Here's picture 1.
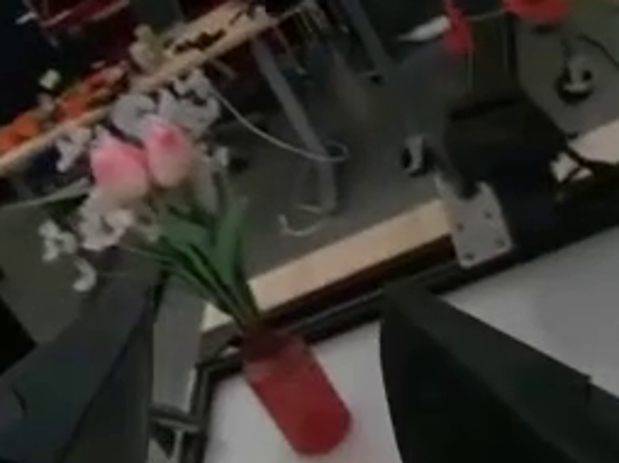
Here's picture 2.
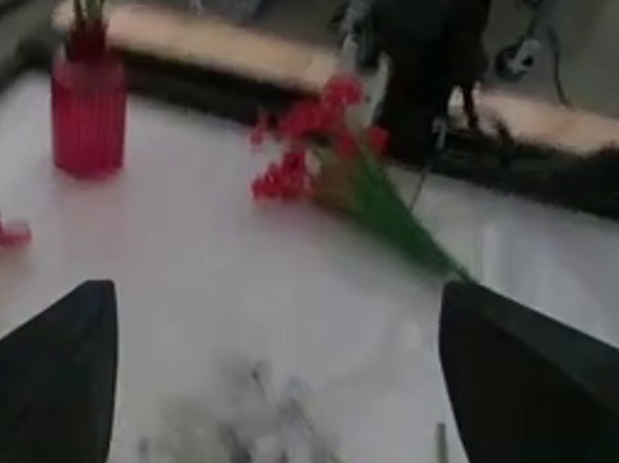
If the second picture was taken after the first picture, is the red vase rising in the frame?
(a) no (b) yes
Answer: b
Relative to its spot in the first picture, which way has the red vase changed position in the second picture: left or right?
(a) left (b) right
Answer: a
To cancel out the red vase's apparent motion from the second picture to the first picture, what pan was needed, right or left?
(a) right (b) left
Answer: a
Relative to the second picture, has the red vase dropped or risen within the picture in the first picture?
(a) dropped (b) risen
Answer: a
